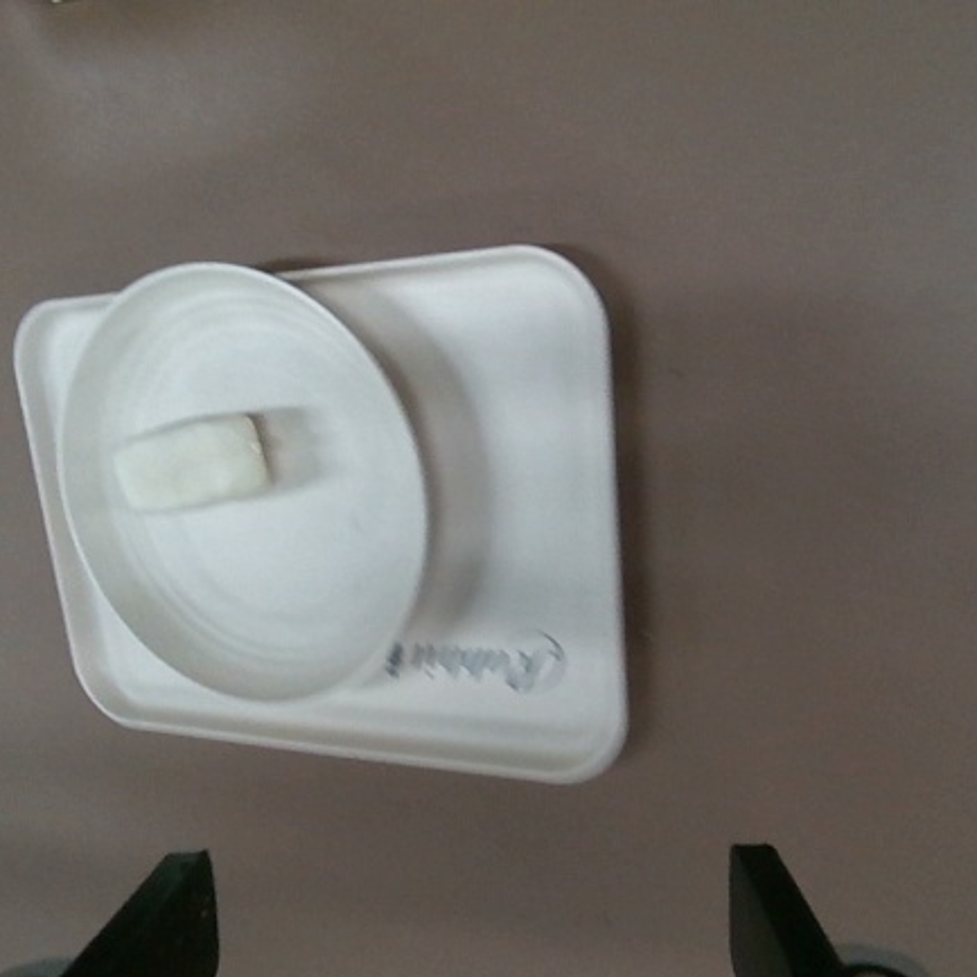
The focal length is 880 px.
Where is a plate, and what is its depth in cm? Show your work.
Position in the image: (271, 596)
Opposite edges: (243, 267), (243, 696)
Size in the image = 696 - 267 = 429 px
Real size ≈ 20.6 cm
Distance from the camera = focal length × real size / size in the image = 880 × 20.6 / 429 = 42.3 cm
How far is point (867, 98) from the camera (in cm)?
28.5
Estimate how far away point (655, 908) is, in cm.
39.1
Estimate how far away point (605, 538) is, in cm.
35.4
